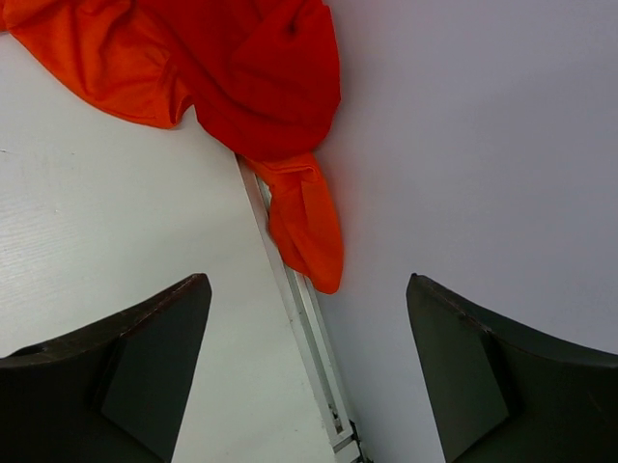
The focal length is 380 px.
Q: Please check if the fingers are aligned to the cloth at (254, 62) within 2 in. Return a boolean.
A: True
